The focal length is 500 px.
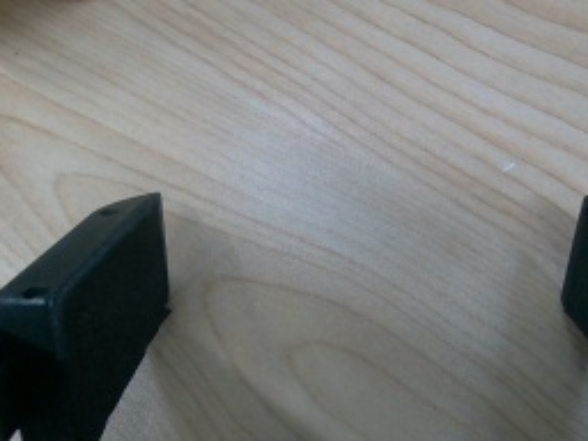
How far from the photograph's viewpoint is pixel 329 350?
9.8 cm

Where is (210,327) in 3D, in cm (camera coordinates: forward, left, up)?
(10.1, 1.6, -2.1)

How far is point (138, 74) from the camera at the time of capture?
13.0 centimetres

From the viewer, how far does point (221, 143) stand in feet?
0.392

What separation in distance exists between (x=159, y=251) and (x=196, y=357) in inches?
0.93

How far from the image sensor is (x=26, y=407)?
65 millimetres

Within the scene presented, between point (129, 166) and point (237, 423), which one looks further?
point (129, 166)

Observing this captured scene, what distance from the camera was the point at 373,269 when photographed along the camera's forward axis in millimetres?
104

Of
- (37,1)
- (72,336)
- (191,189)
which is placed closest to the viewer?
(72,336)

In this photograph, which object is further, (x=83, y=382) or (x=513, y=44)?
(x=513, y=44)

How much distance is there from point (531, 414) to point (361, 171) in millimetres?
60

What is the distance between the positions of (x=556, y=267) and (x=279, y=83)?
0.255 ft

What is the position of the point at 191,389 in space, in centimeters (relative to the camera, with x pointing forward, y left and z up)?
(9.6, 1.9, -3.2)

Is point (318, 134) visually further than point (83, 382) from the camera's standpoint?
Yes

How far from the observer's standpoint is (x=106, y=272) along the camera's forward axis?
0.071 metres

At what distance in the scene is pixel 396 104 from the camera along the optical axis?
122mm

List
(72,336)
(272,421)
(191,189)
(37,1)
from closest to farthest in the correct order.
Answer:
(72,336) → (272,421) → (191,189) → (37,1)

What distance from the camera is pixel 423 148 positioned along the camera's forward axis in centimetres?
11.6

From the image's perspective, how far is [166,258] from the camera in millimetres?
101

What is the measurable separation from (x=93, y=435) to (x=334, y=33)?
0.109 metres

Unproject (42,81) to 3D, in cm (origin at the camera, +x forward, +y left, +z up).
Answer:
(13.0, 6.5, 3.6)

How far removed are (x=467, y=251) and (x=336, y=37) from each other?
0.067 m
